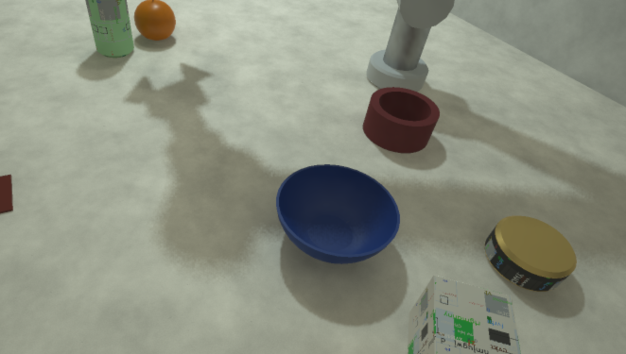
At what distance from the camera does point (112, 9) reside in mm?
631

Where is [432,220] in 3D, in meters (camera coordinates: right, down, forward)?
(0.146, 0.054, 0.519)

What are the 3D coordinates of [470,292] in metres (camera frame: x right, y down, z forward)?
(0.134, 0.099, 0.363)

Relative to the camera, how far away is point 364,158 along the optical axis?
588mm

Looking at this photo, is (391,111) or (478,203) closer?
(478,203)

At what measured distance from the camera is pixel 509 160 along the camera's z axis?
637 mm

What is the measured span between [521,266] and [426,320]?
5.95 inches

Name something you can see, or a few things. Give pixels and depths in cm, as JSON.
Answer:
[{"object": "can", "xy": [530, 253], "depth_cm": 45.5}, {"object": "jar", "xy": [108, 10], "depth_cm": 62.9}, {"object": "bowl", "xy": [337, 213], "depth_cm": 49.5}]

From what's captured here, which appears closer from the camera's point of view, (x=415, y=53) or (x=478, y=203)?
(x=478, y=203)

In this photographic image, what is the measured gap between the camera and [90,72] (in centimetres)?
64.4

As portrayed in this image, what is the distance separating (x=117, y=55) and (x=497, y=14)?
2.642 ft

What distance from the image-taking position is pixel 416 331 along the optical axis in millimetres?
375

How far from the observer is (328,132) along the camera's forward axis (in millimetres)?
620

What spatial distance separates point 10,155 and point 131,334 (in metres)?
0.304

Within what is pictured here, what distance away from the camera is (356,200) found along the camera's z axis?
49.5 centimetres

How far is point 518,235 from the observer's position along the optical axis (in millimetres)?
472

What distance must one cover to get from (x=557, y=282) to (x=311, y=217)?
267 mm

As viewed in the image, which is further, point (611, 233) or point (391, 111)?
point (391, 111)
